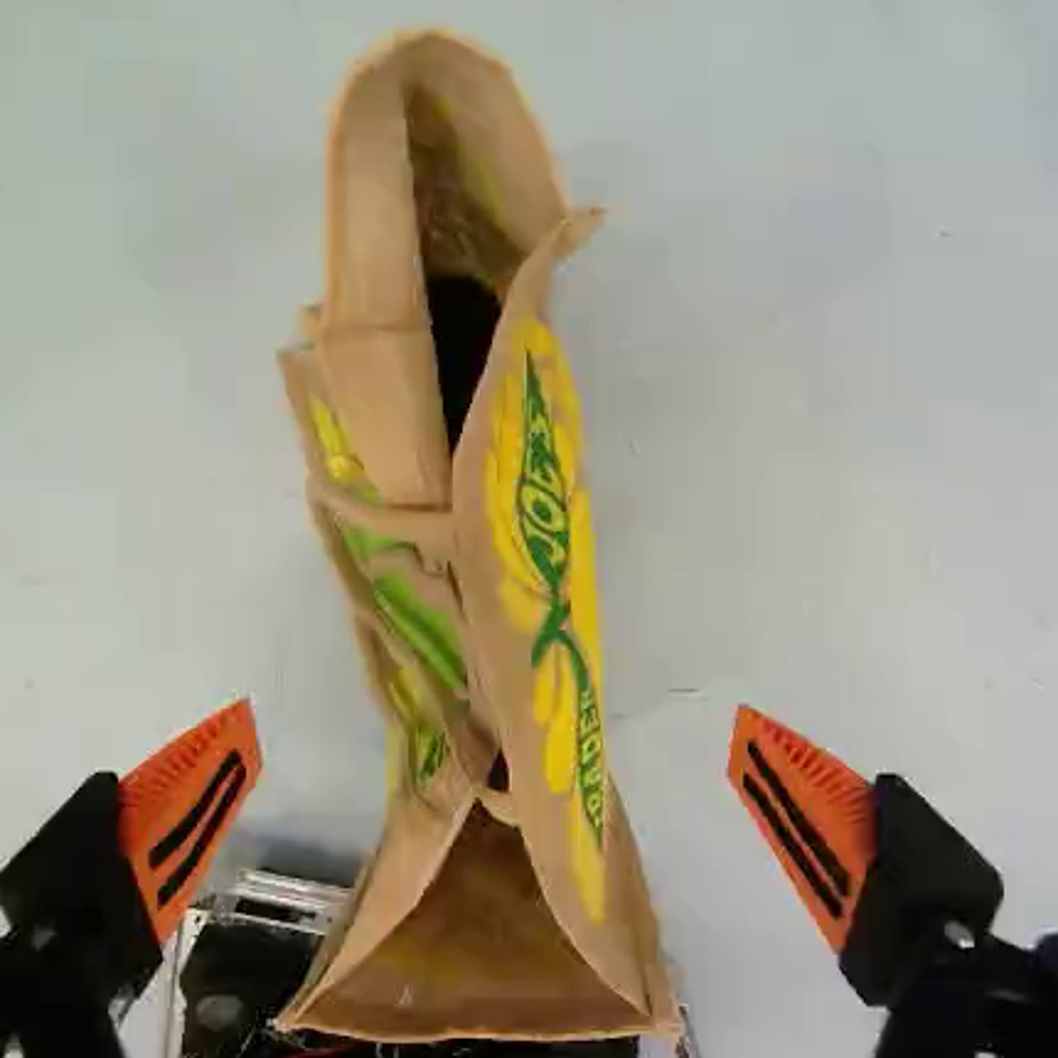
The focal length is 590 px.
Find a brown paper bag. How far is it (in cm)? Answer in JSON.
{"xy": [498, 921], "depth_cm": 38.0}
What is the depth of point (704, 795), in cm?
66.4
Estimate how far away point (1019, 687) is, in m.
0.622
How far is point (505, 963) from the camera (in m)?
0.345
